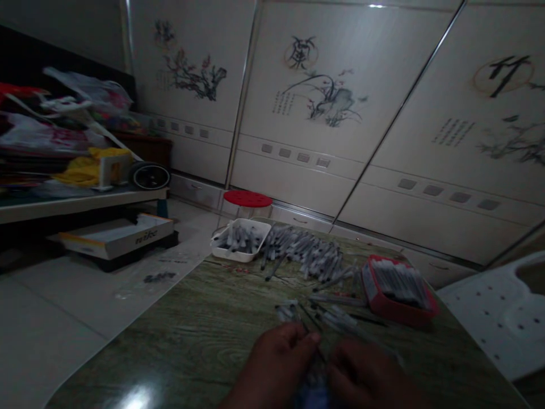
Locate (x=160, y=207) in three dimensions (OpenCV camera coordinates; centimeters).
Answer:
(-73.8, 3.0, 132.7)

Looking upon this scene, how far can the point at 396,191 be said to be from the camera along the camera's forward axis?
1048 mm

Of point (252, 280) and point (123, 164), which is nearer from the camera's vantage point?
point (252, 280)

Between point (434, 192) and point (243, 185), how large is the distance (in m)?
1.36

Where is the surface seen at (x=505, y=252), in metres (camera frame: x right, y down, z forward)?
(1.560, 0.425, 1.010)

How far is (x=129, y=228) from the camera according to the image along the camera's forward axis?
50.23 inches

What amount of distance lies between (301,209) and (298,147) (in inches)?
23.32

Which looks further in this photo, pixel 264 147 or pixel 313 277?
pixel 264 147

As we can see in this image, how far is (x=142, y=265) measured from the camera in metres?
1.08

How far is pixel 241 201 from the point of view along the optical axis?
1.16m

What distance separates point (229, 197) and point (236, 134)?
0.67 meters

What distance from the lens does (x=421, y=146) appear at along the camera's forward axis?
92.2 centimetres

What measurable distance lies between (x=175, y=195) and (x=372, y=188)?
6.285ft

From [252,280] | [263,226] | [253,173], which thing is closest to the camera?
[252,280]

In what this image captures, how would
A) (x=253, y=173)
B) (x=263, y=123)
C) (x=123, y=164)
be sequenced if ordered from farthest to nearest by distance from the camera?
(x=253, y=173) > (x=263, y=123) > (x=123, y=164)

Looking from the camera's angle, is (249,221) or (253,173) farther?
(253,173)

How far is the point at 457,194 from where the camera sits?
94.3 centimetres

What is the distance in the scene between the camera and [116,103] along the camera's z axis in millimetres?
1376

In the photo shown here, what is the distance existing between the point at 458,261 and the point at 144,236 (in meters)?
1.98

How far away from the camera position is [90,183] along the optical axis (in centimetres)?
101.6

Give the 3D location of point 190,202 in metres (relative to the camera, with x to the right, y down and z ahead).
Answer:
(-0.834, -0.017, 1.995)

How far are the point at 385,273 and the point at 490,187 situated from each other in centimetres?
110.6

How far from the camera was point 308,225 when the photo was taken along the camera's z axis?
138.3 centimetres
